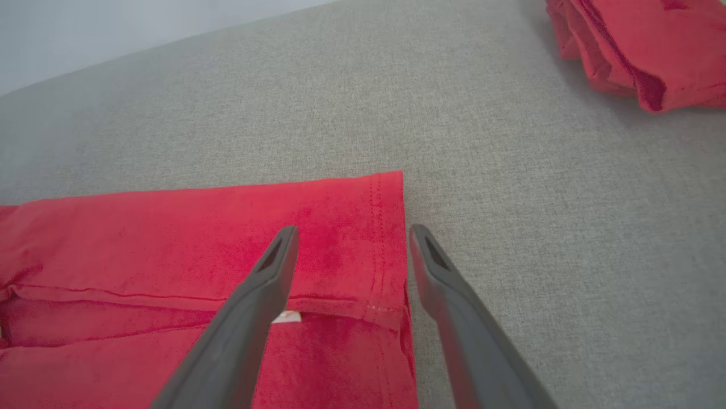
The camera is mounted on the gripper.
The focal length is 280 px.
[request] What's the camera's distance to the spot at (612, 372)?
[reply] roughly 12.5 cm
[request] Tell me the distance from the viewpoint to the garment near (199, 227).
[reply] roughly 17.9 cm
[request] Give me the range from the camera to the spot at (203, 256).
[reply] roughly 17.4 cm
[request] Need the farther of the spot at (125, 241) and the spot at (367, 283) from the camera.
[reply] the spot at (125, 241)
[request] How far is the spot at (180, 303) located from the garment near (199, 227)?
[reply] roughly 4.8 cm
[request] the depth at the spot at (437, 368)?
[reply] roughly 13.7 cm
